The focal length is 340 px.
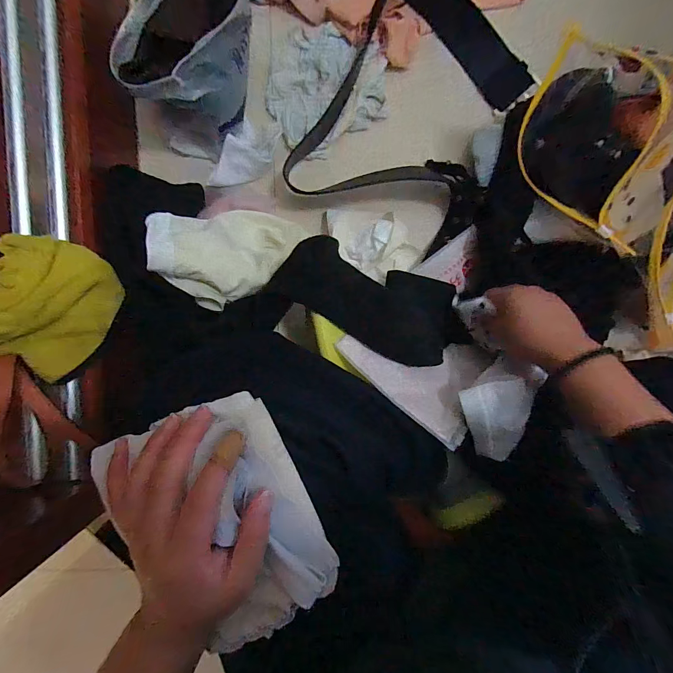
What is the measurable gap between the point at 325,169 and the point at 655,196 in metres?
0.364

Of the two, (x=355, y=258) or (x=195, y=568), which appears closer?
(x=195, y=568)

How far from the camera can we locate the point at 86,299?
354 mm

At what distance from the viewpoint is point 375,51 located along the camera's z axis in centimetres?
43.1

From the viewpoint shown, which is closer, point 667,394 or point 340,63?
point 667,394

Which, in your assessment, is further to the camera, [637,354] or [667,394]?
[637,354]

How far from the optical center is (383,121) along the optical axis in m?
0.460

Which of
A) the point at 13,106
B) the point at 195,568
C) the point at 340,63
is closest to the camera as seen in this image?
the point at 195,568

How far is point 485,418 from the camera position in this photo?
348 mm

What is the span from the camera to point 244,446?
21.3 centimetres

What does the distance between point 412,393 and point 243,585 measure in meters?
0.235

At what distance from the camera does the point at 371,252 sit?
0.430m

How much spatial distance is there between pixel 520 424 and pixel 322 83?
47.1 cm

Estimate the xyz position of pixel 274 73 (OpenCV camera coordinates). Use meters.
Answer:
(-0.082, -0.345, 0.453)

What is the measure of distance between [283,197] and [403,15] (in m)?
0.263

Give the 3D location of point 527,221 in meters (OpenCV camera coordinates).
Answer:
(0.220, -0.133, 0.397)

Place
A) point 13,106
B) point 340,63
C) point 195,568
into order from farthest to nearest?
point 340,63 > point 13,106 > point 195,568

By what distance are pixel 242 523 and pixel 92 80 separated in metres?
0.479

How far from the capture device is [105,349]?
1.247ft

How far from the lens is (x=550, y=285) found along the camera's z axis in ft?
1.339

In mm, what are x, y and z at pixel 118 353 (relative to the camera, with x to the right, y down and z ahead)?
(-245, 20, 388)

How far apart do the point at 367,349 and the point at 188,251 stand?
0.711 feet

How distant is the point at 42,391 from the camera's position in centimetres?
34.3
